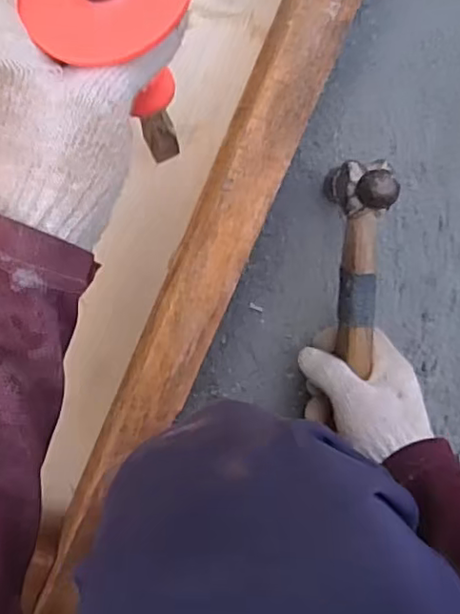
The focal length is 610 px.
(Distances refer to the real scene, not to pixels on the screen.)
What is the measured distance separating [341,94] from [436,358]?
24.1 centimetres

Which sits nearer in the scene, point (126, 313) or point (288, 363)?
point (126, 313)

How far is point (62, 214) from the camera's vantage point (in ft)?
0.832

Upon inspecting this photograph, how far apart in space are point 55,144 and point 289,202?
0.311 metres

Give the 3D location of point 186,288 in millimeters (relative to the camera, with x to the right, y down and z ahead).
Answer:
(-31, -14, 414)

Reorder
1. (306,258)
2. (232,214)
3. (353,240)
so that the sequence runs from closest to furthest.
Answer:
(232,214) < (353,240) < (306,258)

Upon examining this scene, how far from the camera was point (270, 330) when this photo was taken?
0.549 meters

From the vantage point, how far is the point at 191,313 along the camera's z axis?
420mm

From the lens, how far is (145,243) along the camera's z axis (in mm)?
459

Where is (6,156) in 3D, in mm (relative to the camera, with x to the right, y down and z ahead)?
(-96, -64, 248)

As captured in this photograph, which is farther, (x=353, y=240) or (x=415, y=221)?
(x=415, y=221)

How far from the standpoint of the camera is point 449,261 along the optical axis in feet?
1.795

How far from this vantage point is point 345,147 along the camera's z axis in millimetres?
524

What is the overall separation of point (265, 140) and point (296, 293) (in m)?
0.178

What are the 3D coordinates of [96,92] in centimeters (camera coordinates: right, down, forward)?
(-5.5, -8.8, 24.2)

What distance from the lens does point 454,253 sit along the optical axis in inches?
21.51

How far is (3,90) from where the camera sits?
24.2cm

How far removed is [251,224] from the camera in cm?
41.2

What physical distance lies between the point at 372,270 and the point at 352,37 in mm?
202

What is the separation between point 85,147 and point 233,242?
17.9cm

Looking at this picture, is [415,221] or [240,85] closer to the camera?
[240,85]

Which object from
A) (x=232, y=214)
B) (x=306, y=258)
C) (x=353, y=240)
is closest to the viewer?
(x=232, y=214)

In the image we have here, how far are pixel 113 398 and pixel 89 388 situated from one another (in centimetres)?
2.1
